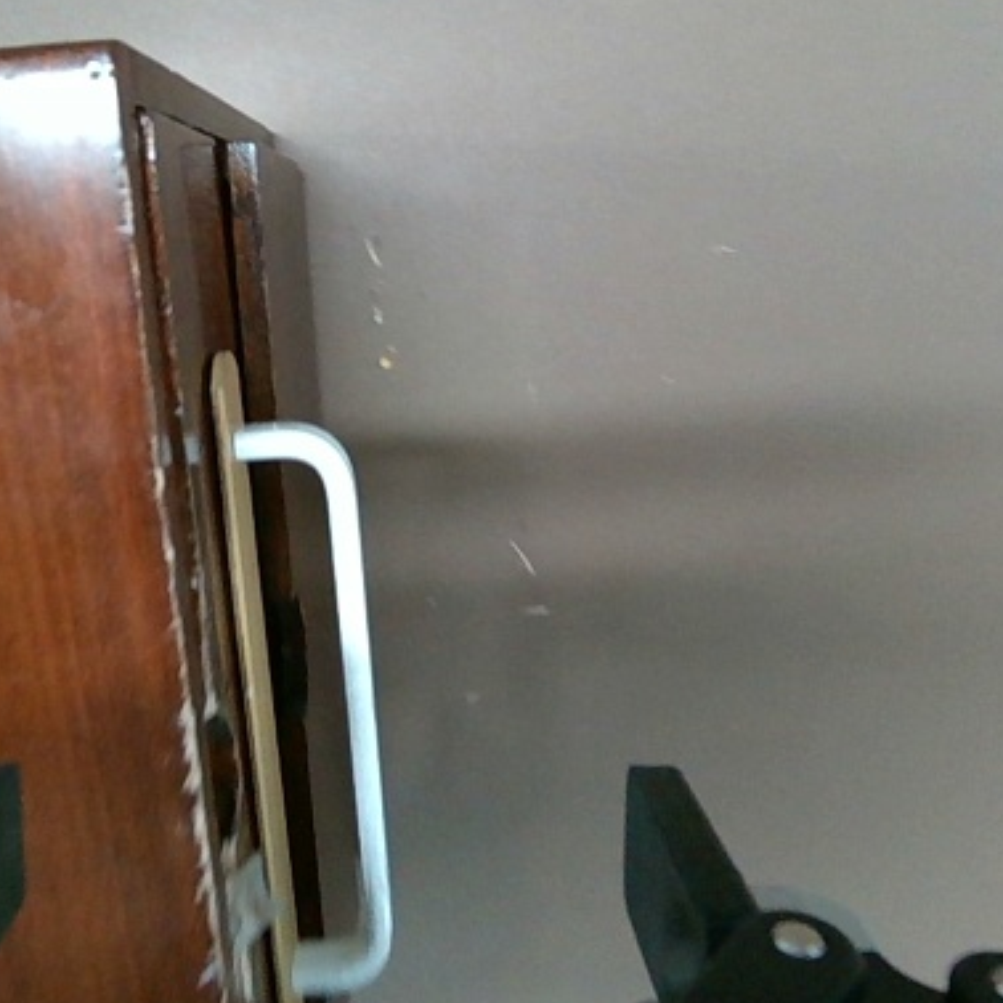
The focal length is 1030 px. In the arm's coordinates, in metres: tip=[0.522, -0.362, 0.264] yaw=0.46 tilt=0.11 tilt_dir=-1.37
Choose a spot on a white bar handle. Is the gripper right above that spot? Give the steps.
White bar handle: at (333, 967)
Where the gripper would land: (361, 567)
Offset right in the image ≈ -0.012 m
Offset up in the image ≈ -0.121 m
Image right, in the arm's axes = (cos(yaw), sin(yaw)) = (cos(0.46), sin(0.46)) = (0.896, 0.444)
Image up, in the arm's axes = (-sin(yaw), cos(yaw)) = (-0.444, 0.896)
Move = offset right × image right + offset up × image up = -0.012 × (0.896, 0.444) + (-0.121) × (-0.444, 0.896) = (0.043, -0.114) m
Target = tip + move = (0.522, -0.362) + (0.043, -0.114) = (0.565, -0.476) m
Length of the move = √(0.043² + (-0.114)²) = 0.122 m
Lined up (within 0.02 m)? 0.122 ≥ 0.02, so no
